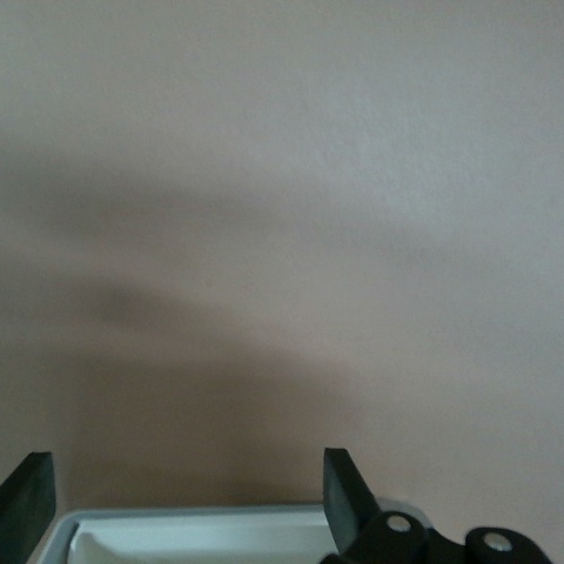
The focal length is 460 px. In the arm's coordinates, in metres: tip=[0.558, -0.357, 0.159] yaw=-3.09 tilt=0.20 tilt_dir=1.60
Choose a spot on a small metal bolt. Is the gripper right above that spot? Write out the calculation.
Small metal bolt: at (496, 541)
Going straight down, the gripper lands at: (205, 309)
Gap right in the picture ≈ 0.069 m
Gap up in the picture ≈ 0.028 m, ignoring height (the point only appears below the landing spot because of the viewpoint)
Picture right, in the arm's axes = (cos(yaw), sin(yaw)) = (cos(-3.09), sin(-3.09)) = (-0.999, -0.052)
Picture up, in the arm's axes = (-sin(yaw), cos(yaw)) = (0.052, -0.999)
Move = gap right × picture right + gap up × picture up = 0.069 × (-0.999, -0.052) + 0.028 × (0.052, -0.999) = (-0.067, -0.032) m
Goal = tip + move = (0.558, -0.357) + (-0.067, -0.032) = (0.491, -0.389) m
Distance to move = √((-0.067)² + (-0.032)²) = 0.074 m
Lined up (within 0.02 m)? 0.074 ≥ 0.02, so no
